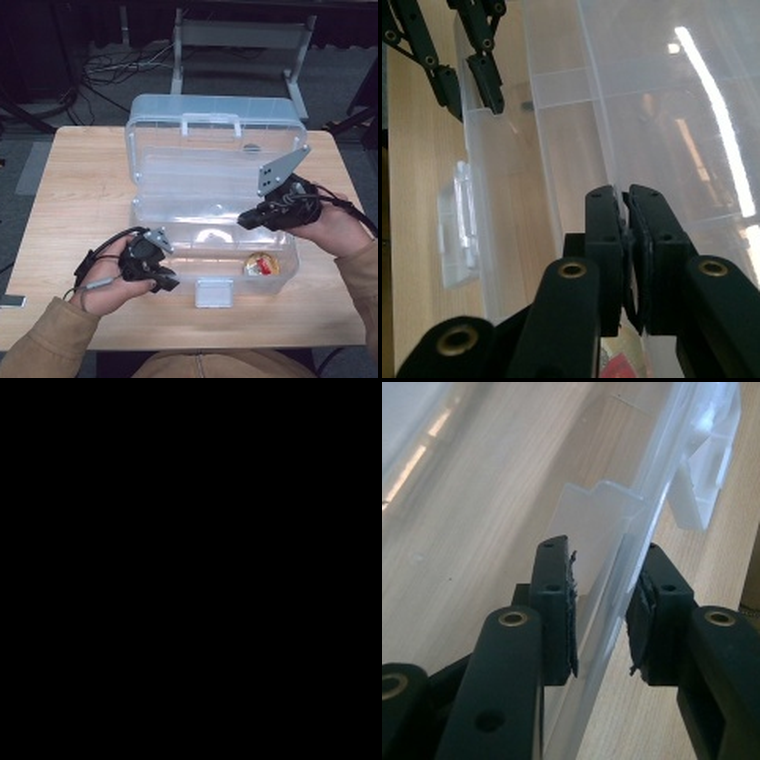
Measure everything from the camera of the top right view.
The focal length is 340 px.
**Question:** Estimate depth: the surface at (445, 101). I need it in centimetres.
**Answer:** The camera is 22.2cm from the surface at (445, 101).

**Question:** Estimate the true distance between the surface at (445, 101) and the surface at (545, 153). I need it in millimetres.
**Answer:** Somewhere around 108mm.

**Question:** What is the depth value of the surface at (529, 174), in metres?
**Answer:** 0.305m or so.

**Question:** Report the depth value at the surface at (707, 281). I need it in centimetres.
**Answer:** 6.3cm from the camera.

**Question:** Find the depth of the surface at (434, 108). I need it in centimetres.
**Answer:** Maybe 33.0cm.

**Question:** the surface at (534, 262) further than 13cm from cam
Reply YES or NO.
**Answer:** YES.

